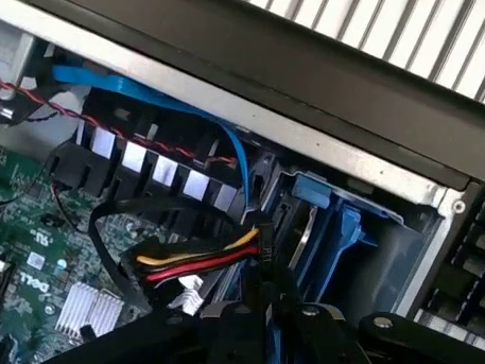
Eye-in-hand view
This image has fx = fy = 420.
Order the disk at (x=303, y=236) and point (x=29, y=307) by distance to the camera: which is closest?
Answer:
disk at (x=303, y=236)
Find the distance between point (x=374, y=6) and the camera. I need it in cm. Just the number.
Answer:
33.1
The disk at (x=303, y=236) is how far from point (x=303, y=106), in cm? Just the number.
Answer:
6.4
How far apart, point to point, are point (x=374, y=6) and point (x=313, y=129), in cm? Just the number.
Answer:
21.6
Checking: how far is point (x=303, y=106) from my camera right now, in cm? Just the number.
Answer:
16.8
Give me the depth of point (x=313, y=129). I need it in cm. Just the number.
Answer:
16.9
Quick one: point (x=178, y=217) or point (x=467, y=64), which is farther out from the camera?
Answer:
point (x=467, y=64)
